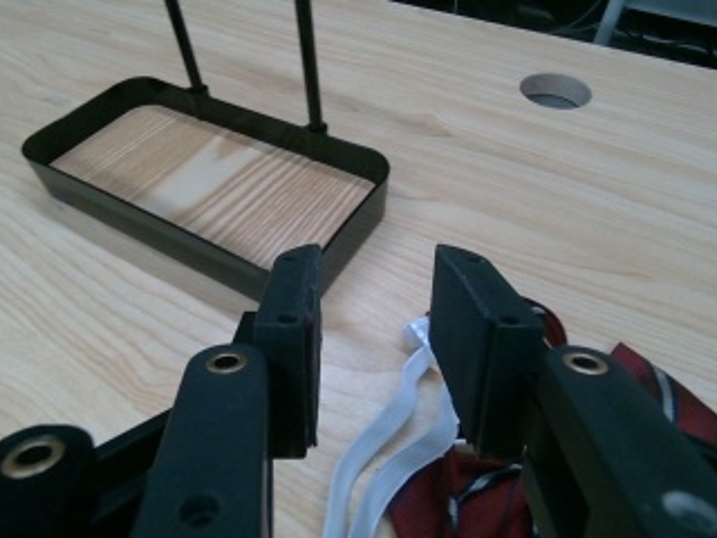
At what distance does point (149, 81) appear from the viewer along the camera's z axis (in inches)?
12.51

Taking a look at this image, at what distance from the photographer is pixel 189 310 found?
231 mm

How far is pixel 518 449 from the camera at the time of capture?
0.258 ft

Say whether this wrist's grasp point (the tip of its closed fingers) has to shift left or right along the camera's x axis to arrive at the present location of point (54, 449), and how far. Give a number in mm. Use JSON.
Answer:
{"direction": "left", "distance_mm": 40}

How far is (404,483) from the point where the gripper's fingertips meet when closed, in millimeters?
98

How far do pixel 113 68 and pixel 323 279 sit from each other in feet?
0.963

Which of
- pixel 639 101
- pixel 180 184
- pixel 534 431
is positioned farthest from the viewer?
pixel 639 101

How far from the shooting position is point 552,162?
302mm

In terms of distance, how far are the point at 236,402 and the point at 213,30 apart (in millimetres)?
446

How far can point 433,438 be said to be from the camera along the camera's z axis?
184 millimetres

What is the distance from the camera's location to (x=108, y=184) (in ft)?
0.909

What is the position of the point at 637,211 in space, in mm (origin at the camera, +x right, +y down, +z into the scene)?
(154, -32, 274)

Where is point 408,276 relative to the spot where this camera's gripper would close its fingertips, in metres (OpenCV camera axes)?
(0.021, -0.003, 0.132)

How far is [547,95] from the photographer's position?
0.366 metres

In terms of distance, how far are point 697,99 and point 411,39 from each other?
0.216 m

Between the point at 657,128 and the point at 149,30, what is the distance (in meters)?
0.417

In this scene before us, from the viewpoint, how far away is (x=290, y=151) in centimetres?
29.4

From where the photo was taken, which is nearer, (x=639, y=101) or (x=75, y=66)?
(x=639, y=101)

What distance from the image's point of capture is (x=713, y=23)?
133.2 cm

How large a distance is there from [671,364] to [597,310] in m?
0.036

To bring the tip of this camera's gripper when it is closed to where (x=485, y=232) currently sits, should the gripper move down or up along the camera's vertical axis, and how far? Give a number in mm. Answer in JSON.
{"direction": "up", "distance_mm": 26}

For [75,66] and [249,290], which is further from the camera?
[75,66]

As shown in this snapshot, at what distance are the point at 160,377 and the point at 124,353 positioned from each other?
23 millimetres

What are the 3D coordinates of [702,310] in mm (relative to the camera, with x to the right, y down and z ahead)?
(160, 19, 232)

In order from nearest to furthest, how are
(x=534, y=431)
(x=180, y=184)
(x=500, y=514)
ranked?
(x=534, y=431), (x=500, y=514), (x=180, y=184)

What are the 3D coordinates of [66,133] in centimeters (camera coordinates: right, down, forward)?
(-18.0, -8.4, 29.1)

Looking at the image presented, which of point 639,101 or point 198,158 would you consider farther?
point 639,101
